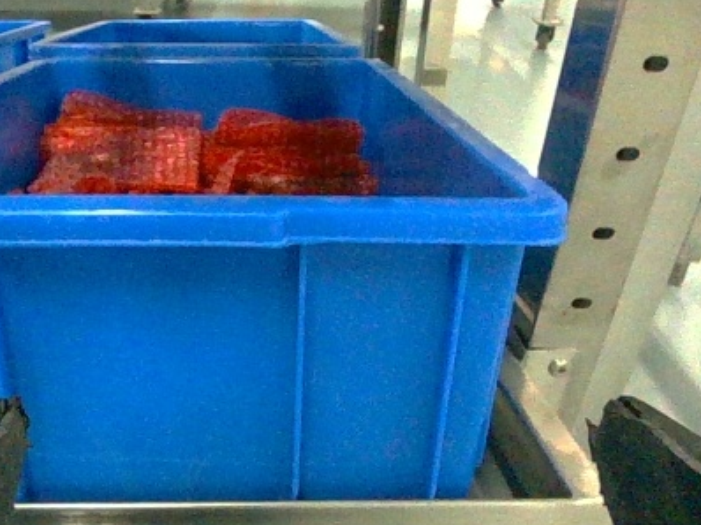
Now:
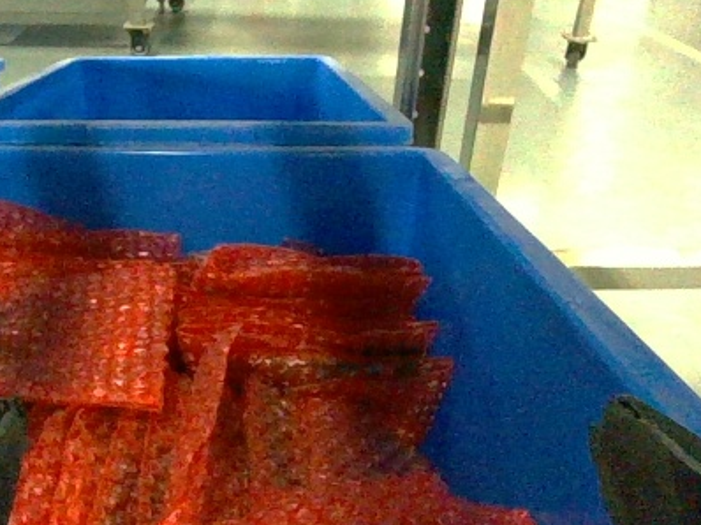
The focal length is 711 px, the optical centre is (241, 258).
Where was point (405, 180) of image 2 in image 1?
[355, 77]
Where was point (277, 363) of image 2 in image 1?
[266, 181]
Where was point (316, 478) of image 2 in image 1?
hidden
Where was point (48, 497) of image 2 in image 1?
hidden
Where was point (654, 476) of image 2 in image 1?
on the gripper
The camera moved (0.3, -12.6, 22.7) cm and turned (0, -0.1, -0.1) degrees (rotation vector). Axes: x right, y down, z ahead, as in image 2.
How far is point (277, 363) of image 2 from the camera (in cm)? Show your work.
In image 1: (266, 181)
Lens distortion: small
With the camera's turn undone = (266, 181) rotated by (0, 0.1, 0.1) degrees = (267, 181)
Parallax in y = 181 - 363 = -182 px
Pixels from centre = 181 - 258 = -77 px
Depth = (focal length * move down - pixels from centre * move ahead) / parallax = (711 * (-12.6) - (-77) * 22.7) / (-182) = (-8958.6 - (-1747.9)) / (-182) = -7210.7 / (-182) = 39.6 cm
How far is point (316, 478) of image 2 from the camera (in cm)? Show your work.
In image 1: hidden, so can't triangulate
Estimated depth ~ 33.4 cm
